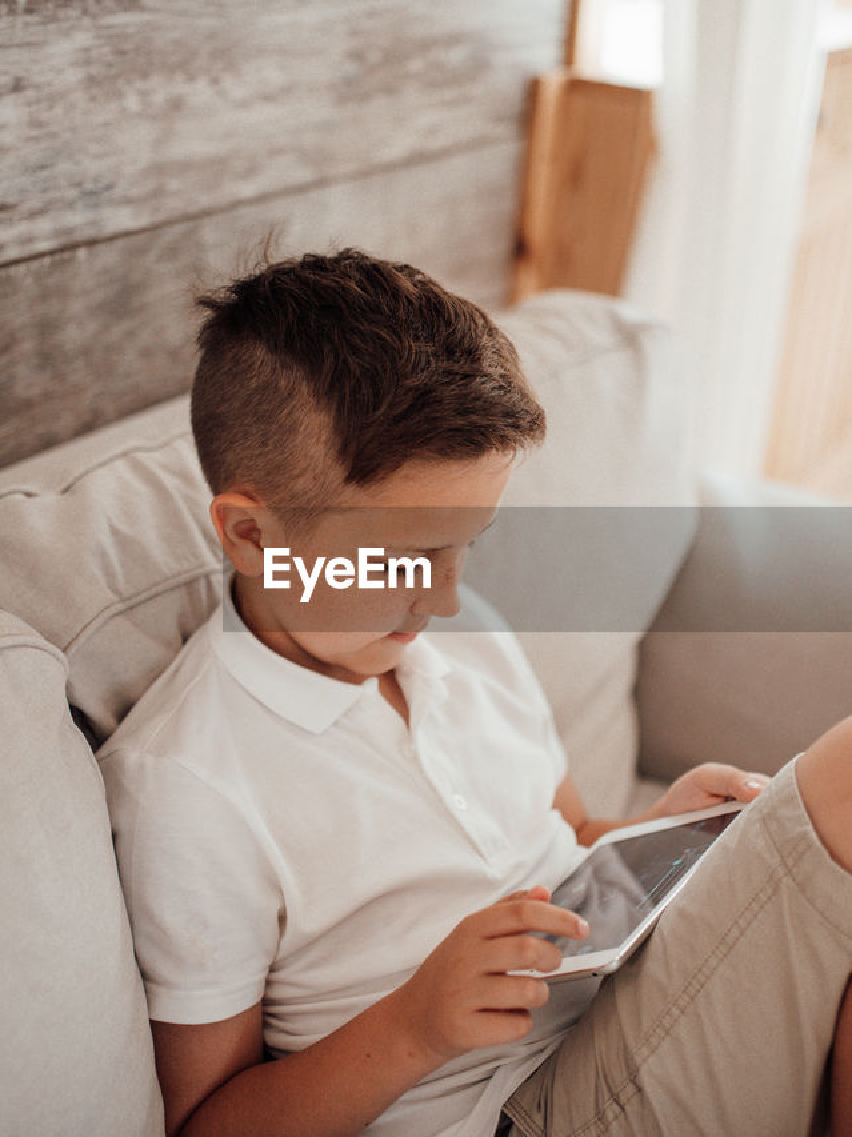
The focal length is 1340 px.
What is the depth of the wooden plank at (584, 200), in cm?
221.5
